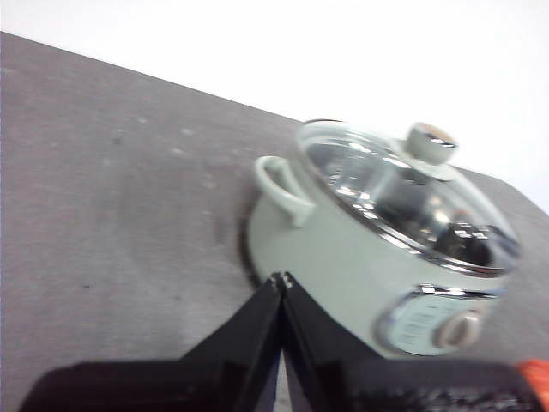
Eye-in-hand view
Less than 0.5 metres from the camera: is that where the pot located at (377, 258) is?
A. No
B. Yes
B.
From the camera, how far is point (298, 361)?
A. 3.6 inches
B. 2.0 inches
A.
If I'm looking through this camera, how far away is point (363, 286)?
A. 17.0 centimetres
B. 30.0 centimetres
B.
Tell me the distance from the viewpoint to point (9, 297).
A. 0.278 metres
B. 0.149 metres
A.
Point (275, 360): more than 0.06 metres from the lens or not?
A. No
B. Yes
B.
